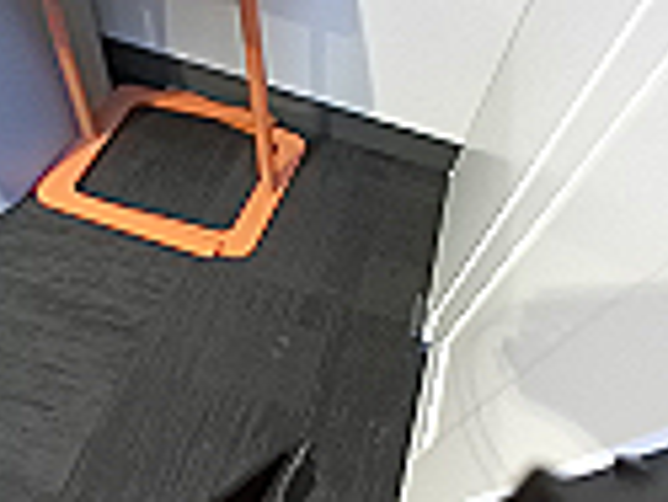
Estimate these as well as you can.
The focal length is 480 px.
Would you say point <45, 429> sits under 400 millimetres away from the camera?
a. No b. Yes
a. No
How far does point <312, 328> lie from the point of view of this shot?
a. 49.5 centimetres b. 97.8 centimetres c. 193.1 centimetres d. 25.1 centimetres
b. 97.8 centimetres
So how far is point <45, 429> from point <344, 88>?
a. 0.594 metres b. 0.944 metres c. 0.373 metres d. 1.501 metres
b. 0.944 metres
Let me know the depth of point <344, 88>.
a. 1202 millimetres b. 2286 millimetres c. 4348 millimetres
a. 1202 millimetres
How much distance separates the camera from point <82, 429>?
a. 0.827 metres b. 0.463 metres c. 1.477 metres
a. 0.827 metres
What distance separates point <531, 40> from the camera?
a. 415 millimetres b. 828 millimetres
b. 828 millimetres
